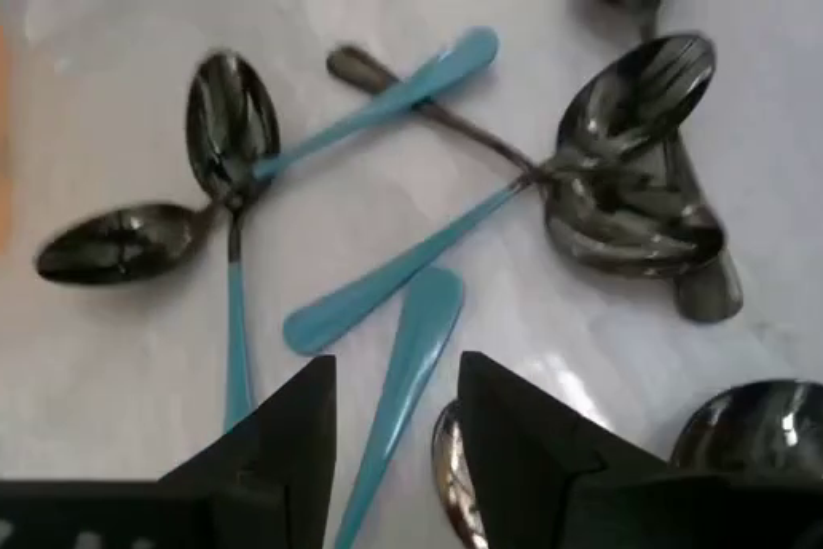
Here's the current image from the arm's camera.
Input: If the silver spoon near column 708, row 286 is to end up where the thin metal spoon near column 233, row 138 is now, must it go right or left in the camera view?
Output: Left
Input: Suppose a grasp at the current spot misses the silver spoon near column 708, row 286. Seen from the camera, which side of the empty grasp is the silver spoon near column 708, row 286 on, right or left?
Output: Right
